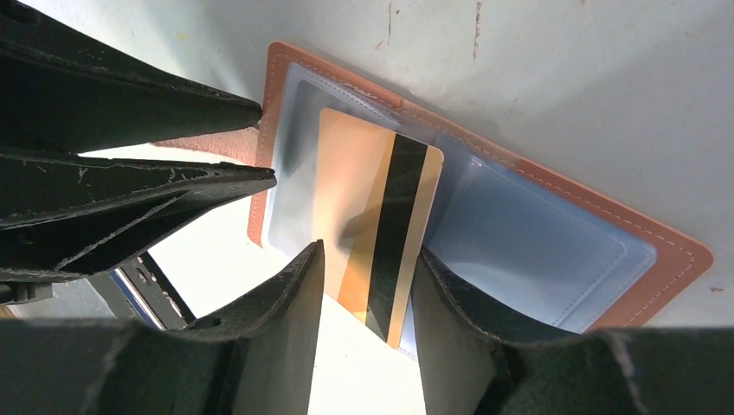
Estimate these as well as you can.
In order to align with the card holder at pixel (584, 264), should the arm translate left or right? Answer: Right.
